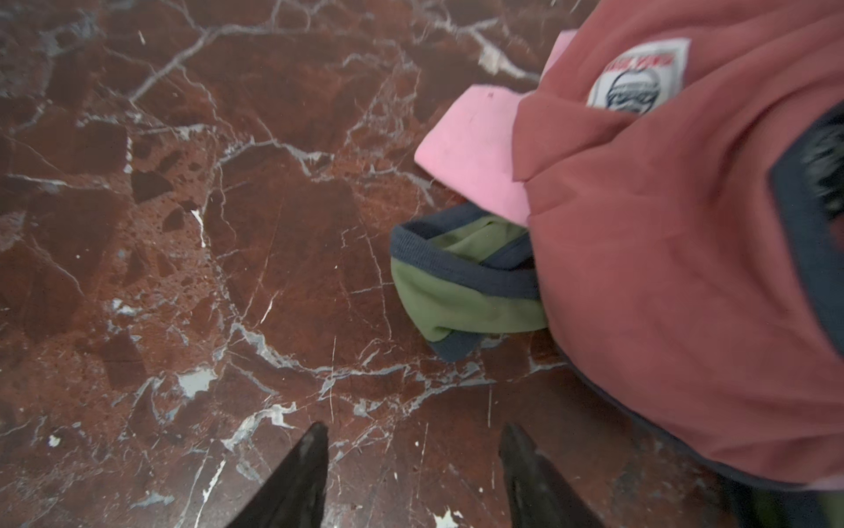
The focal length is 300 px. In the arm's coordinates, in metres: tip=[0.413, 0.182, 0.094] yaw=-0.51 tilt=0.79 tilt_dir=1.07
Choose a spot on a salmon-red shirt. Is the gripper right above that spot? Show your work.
Salmon-red shirt: at (676, 238)
Going straight down, the gripper lands at: (408, 407)
Gap right in the image ≈ 0.112 m
Gap up in the image ≈ 0.067 m
Image right, in the arm's axes = (cos(yaw), sin(yaw)) = (cos(-0.51), sin(-0.51)) = (0.873, -0.488)
Image up, in the arm's axes = (-sin(yaw), cos(yaw)) = (0.488, 0.873)
Move = gap right * image right + gap up * image up = 0.112 * (0.873, -0.488) + 0.067 * (0.488, 0.873) = (0.130, 0.004) m
Goal = tip + move = (0.413, 0.182) + (0.130, 0.004) = (0.543, 0.186) m
Distance to move = sqrt(0.130^2 + 0.004^2) = 0.130 m
Lined up (within 0.02 m)? 0.130 >= 0.02, so no
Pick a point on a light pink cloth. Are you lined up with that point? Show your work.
Light pink cloth: at (475, 159)
Going straight down, the gripper lands at: (408, 407)
Gap right in the image ≈ 0.044 m
Gap up in the image ≈ 0.143 m
Image right, in the arm's axes = (cos(yaw), sin(yaw)) = (cos(-0.51), sin(-0.51)) = (0.873, -0.488)
Image up, in the arm's axes = (-sin(yaw), cos(yaw)) = (0.488, 0.873)
Move = gap right * image right + gap up * image up = 0.044 * (0.873, -0.488) + 0.143 * (0.488, 0.873) = (0.108, 0.103) m
Goal = tip + move = (0.413, 0.182) + (0.108, 0.103) = (0.521, 0.285) m
Distance to move = sqrt(0.108^2 + 0.103^2) = 0.149 m
Lined up (within 0.02 m)? 0.149 >= 0.02, so no
